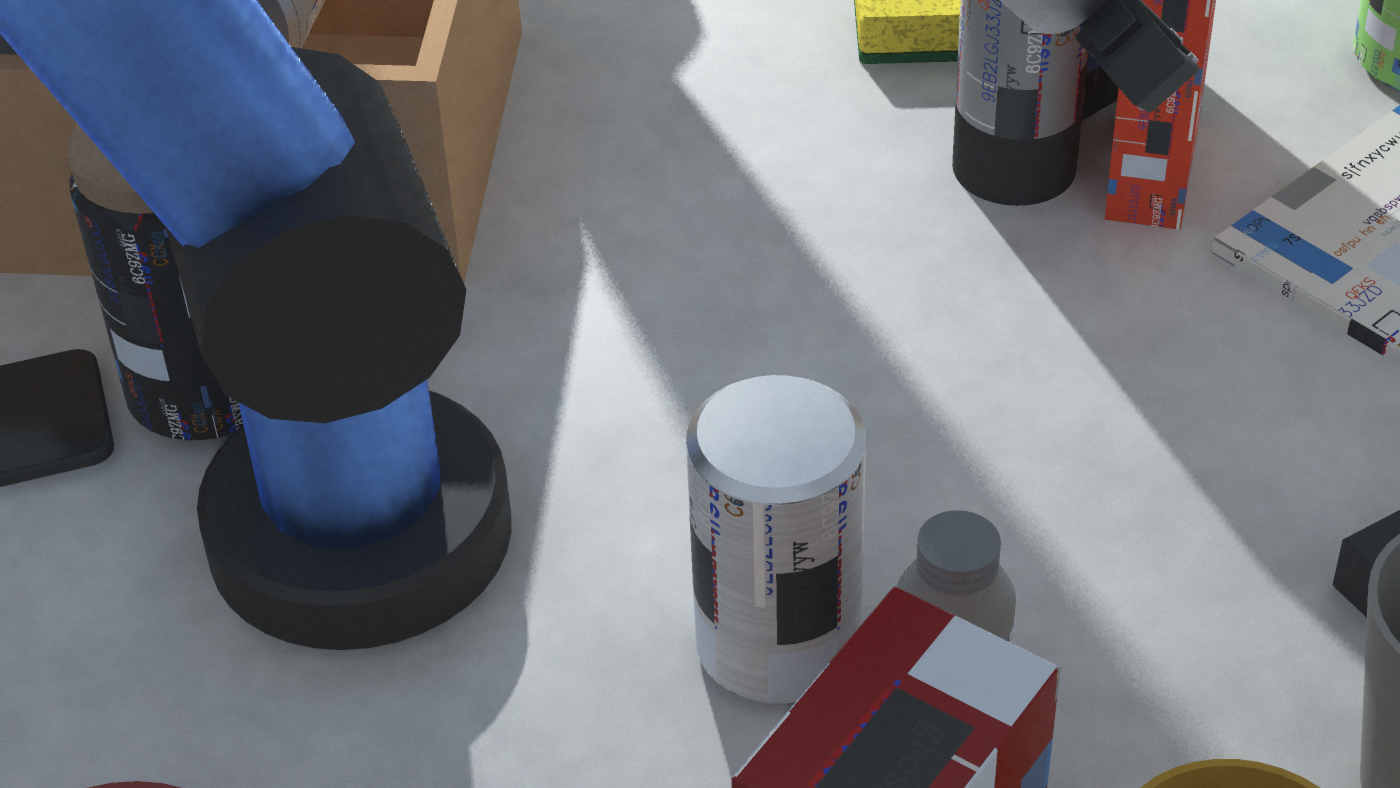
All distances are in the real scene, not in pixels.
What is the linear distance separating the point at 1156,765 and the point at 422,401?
316 mm

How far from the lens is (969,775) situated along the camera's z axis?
0.75 meters

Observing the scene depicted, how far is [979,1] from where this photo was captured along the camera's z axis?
1119 millimetres

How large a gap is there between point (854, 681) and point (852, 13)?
600 millimetres

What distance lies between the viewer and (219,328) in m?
0.88

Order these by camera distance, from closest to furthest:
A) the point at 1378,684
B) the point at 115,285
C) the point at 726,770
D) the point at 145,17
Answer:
1. the point at 145,17
2. the point at 1378,684
3. the point at 726,770
4. the point at 115,285

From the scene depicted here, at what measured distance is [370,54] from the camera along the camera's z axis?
4.213 ft

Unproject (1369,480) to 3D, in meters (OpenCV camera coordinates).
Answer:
(0.282, 0.036, 1.053)

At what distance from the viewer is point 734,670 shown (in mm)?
965

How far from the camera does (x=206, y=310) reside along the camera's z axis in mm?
870

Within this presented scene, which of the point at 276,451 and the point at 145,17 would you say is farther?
the point at 276,451

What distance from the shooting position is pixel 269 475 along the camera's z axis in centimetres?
98.0

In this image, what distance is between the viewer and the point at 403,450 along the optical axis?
976 mm

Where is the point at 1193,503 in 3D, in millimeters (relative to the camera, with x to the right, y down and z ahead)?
(207, 46, 1047)

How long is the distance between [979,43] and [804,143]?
0.12 m

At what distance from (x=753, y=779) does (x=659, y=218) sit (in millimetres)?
483

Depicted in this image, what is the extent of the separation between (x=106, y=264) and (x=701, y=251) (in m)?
0.29

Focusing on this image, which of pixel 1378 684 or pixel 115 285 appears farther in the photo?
pixel 115 285

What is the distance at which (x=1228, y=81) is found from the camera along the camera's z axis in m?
1.25

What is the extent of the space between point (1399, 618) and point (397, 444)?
0.38 m

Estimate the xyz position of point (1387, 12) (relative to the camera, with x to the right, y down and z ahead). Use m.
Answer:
(0.334, -0.185, 1.214)

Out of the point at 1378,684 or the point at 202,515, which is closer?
the point at 1378,684

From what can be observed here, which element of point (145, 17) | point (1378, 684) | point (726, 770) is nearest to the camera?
point (145, 17)
